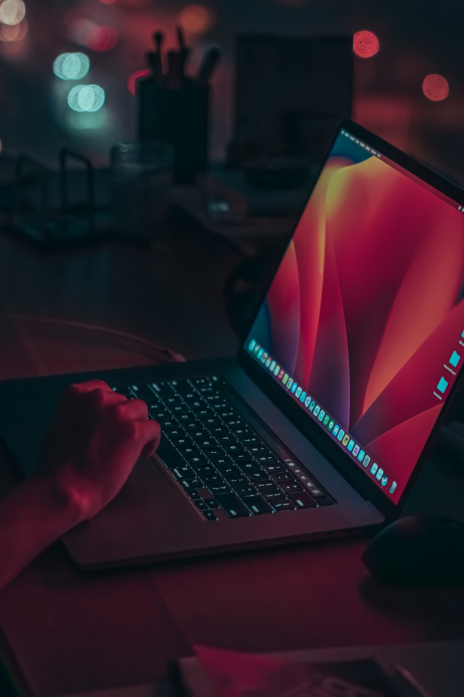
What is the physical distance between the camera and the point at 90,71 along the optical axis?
2.23 metres

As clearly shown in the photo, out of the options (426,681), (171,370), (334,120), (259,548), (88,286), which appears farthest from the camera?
(334,120)

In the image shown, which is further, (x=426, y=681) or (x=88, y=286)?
(x=88, y=286)

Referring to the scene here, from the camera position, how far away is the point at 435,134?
1814 mm

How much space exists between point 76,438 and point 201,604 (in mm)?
189

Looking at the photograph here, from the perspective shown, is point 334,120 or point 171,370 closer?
point 171,370

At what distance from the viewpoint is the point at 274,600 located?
0.71 metres

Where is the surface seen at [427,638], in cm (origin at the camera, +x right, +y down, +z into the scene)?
(14, 20, 68)

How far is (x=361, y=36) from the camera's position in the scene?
192 centimetres

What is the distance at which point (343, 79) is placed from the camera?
5.68 feet

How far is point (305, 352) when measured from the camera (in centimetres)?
96

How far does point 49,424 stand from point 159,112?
100 cm

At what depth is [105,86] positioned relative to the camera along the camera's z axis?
2.23m

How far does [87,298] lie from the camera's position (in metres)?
1.31

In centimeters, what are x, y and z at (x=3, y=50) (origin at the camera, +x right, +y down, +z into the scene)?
(-52, -68, 210)

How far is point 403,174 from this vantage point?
35.1 inches

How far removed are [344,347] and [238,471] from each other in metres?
0.16

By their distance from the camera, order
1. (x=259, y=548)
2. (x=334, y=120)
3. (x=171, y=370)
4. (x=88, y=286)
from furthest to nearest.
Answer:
1. (x=334, y=120)
2. (x=88, y=286)
3. (x=171, y=370)
4. (x=259, y=548)

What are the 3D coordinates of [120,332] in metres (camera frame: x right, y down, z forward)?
(-0.14, -0.02, 1.18)

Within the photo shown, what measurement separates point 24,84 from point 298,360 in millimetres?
1478

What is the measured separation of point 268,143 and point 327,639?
48.3 inches

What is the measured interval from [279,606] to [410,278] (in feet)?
1.03

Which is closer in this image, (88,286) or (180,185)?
(88,286)
